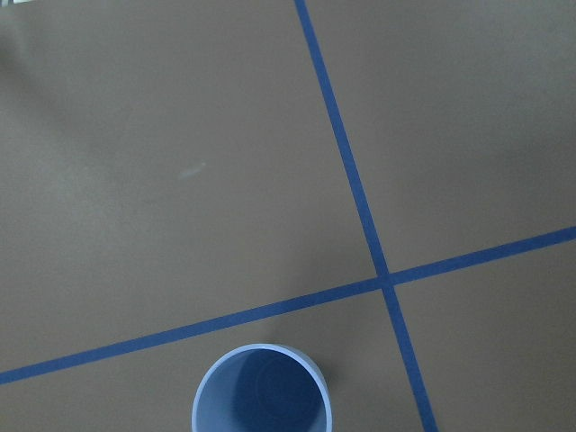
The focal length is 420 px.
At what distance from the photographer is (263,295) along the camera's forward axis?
1.175 feet

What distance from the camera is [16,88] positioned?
439mm

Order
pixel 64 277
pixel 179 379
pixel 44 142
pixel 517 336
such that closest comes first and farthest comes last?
1. pixel 517 336
2. pixel 179 379
3. pixel 64 277
4. pixel 44 142

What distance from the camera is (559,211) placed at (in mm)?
341

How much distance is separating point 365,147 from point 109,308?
0.27 metres

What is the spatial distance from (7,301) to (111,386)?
13.2 cm

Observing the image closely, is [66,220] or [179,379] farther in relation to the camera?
[66,220]

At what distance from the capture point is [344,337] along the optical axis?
34.2 cm

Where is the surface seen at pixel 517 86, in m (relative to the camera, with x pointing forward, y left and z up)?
(0.368, -0.202, 0.116)

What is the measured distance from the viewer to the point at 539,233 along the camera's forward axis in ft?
1.11

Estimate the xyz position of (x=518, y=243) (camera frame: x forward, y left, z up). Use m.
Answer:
(0.340, -0.187, -0.020)

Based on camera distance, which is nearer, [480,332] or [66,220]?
[480,332]

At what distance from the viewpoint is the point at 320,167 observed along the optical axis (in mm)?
376

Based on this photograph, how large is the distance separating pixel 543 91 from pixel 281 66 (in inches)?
9.26

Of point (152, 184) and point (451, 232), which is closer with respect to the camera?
point (451, 232)

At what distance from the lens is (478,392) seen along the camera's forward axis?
1.053ft

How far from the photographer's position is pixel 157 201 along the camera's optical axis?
39.0 centimetres

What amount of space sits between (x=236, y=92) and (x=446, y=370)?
0.31 meters

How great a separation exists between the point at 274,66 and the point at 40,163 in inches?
9.90

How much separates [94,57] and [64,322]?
0.27 metres

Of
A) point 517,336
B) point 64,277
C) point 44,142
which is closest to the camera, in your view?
point 517,336

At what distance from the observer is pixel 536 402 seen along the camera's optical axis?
0.31 metres

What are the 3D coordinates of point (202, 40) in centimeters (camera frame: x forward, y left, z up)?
(42.1, 8.7, 18.0)
